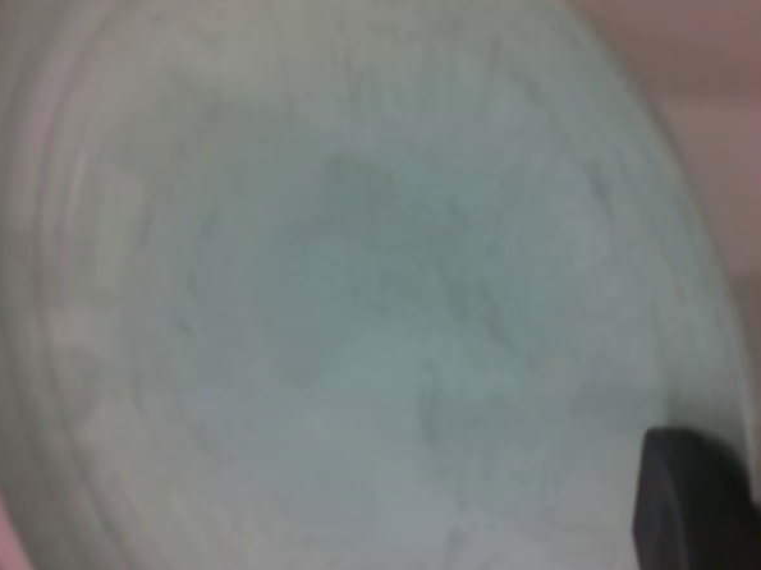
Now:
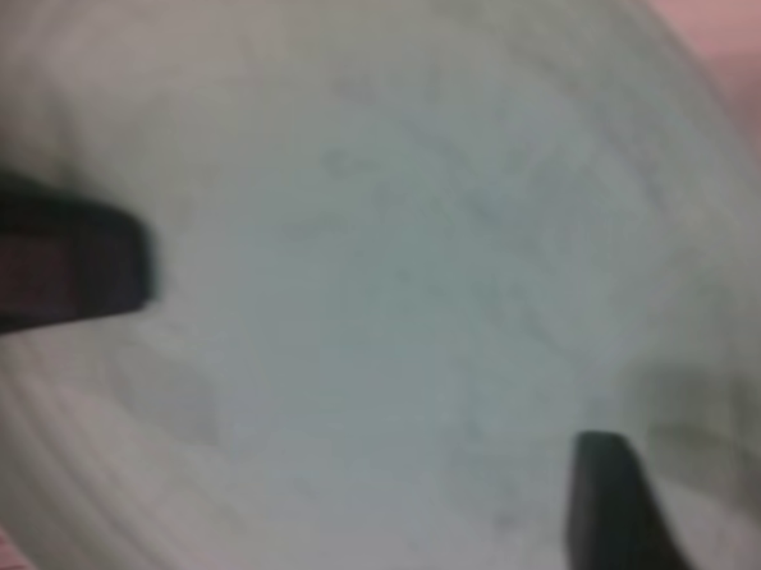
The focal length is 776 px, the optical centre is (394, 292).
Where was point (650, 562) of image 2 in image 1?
on the gripper
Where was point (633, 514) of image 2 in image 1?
on the gripper
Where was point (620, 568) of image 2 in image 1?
on the gripper
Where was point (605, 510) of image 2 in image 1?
on the gripper
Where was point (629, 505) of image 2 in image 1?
on the gripper
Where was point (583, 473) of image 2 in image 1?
on the gripper
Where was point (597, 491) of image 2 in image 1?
on the gripper
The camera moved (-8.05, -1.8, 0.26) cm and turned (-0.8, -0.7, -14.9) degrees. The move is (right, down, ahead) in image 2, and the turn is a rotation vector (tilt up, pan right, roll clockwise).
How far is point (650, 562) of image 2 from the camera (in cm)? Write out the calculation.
In image 1: it moves with the camera, so can't triangulate
Depth ≈ 8.7 cm
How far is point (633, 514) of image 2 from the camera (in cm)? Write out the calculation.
In image 1: it moves with the camera, so can't triangulate
Depth ≈ 9.8 cm
